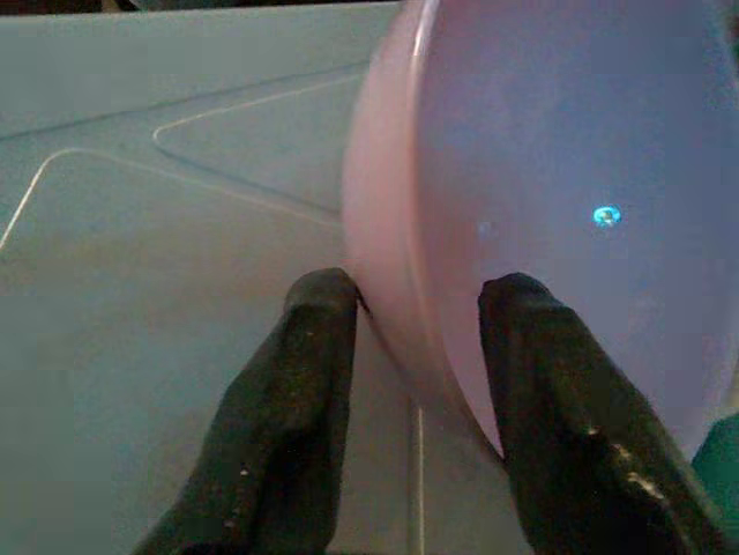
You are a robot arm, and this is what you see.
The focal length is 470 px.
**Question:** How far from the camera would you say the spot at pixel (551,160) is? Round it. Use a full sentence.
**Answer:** From the viewpoint of this photo, the spot at pixel (551,160) is 16 cm away.

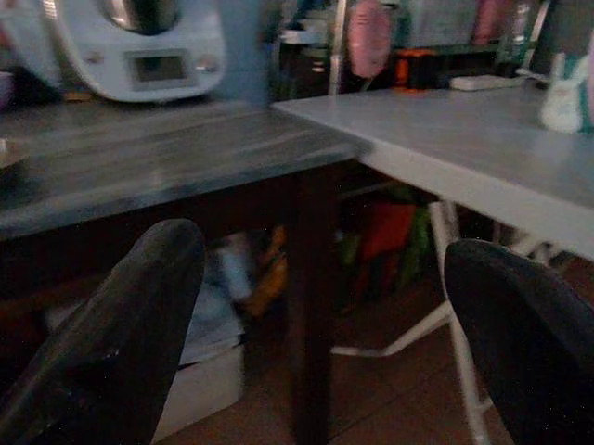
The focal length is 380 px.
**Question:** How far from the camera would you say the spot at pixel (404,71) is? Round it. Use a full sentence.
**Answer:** From the viewpoint of this photo, the spot at pixel (404,71) is 82 cm away.

